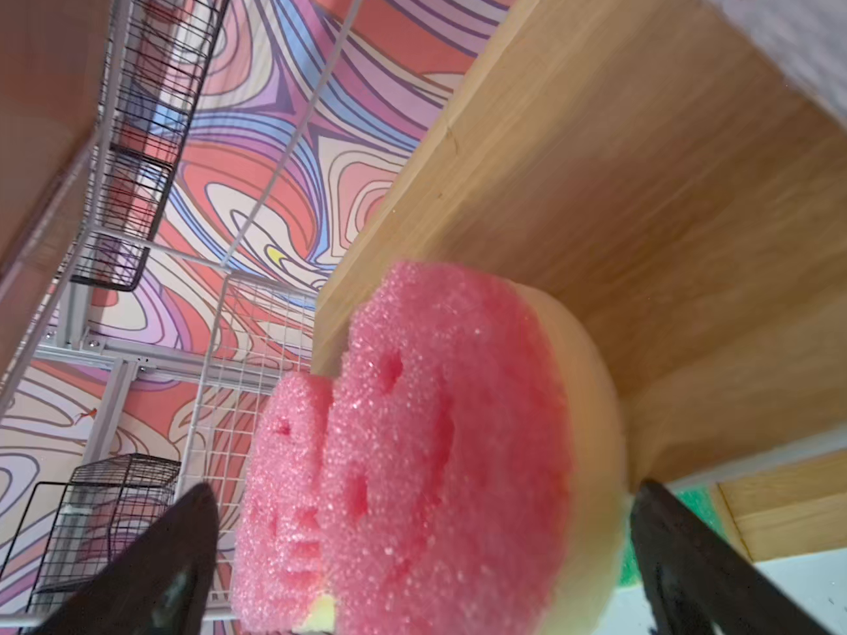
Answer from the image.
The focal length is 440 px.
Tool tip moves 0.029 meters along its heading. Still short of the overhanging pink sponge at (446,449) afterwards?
no
